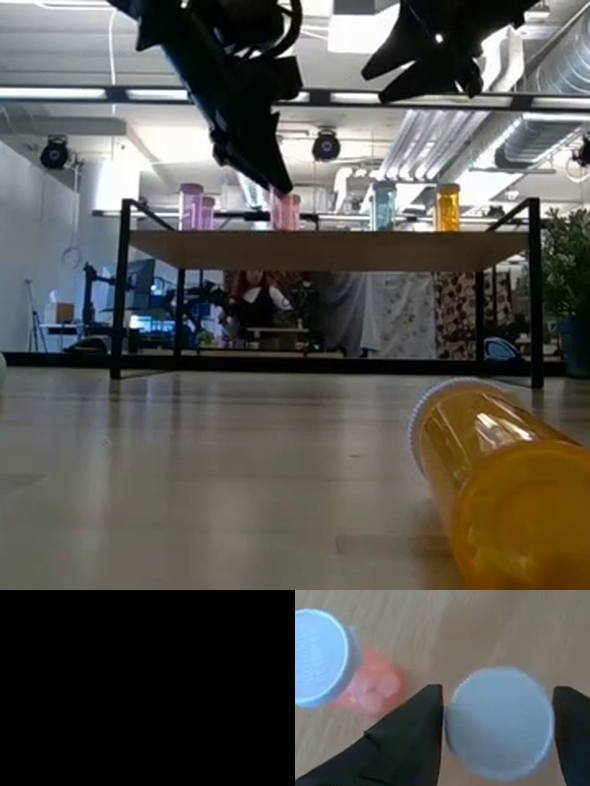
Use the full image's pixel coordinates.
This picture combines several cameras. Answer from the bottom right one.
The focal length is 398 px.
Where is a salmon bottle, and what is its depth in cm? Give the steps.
Pixel: (304, 659)
Endpoints: (327, 704), (339, 620)
Size in pixels = sqrt((339 - 327)**2 + (704 - 620)**2) = 85 px
Physical size ~ 2.3 cm
Depth = focal length * physical size / size in pixels = 398 * 2.3 / 85 = 10.8 cm
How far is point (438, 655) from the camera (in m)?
0.167
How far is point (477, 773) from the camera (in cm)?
9.1
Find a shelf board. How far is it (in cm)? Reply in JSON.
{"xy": [565, 596], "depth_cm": 16.7}
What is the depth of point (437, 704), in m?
0.091
